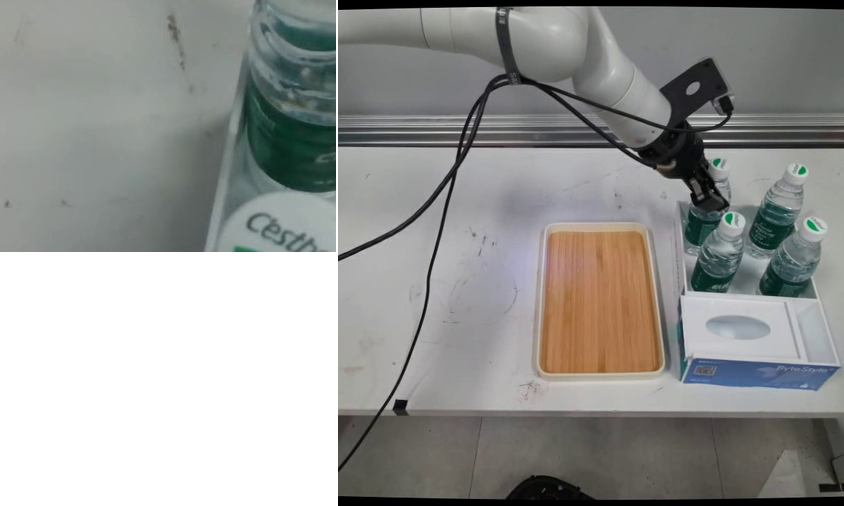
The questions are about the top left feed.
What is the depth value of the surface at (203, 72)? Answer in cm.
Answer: around 38.7 centimeters
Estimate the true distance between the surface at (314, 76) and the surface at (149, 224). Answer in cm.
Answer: around 13.8 centimeters
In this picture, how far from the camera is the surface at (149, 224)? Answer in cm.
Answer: around 34.7 centimeters
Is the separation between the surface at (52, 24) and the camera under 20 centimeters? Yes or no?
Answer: no
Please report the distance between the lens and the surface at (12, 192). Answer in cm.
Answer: around 36.2 centimeters
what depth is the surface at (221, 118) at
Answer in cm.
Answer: around 37.2 centimeters
